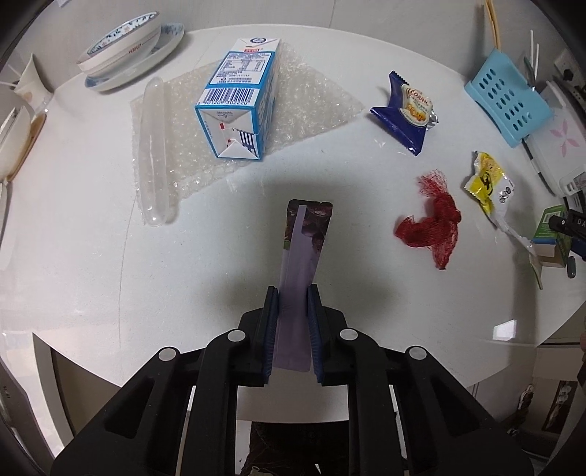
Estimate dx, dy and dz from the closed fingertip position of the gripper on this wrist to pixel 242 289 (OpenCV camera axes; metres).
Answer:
(-0.036, 0.001, 0.032)

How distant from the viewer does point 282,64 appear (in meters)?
0.223

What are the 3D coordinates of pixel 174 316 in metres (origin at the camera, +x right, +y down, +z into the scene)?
(-0.092, 0.060, 0.154)

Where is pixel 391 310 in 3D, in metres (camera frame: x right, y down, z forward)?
(0.082, 0.057, 0.165)

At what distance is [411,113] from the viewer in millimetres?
176

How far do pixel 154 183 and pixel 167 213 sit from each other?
0.119 ft

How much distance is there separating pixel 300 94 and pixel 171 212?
0.181 m

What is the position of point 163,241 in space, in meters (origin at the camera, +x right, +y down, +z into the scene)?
(-0.106, 0.001, 0.167)

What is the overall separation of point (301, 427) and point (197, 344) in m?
0.111

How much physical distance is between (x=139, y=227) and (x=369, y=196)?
0.206 meters

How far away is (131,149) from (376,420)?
28.4cm

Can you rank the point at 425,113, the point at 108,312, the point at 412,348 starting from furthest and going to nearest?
the point at 425,113, the point at 108,312, the point at 412,348

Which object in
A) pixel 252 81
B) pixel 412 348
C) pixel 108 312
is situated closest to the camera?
pixel 412 348

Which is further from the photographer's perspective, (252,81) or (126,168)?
(126,168)

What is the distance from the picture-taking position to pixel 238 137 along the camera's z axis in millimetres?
153

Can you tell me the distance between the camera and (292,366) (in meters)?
0.117

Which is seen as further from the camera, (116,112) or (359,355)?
(116,112)

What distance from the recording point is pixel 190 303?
0.157 meters

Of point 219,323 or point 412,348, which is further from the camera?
point 219,323

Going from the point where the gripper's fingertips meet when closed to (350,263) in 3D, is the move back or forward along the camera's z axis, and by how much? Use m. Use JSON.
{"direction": "forward", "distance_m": 0.041}

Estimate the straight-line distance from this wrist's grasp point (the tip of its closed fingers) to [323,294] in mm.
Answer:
43

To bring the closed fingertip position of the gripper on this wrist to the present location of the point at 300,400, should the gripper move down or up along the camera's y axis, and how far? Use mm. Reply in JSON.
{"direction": "down", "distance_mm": 90}

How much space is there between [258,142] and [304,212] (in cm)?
7.1

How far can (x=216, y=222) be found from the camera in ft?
0.569

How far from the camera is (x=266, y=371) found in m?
0.067

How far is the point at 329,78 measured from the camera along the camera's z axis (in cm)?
22.4

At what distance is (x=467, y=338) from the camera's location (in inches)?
6.32
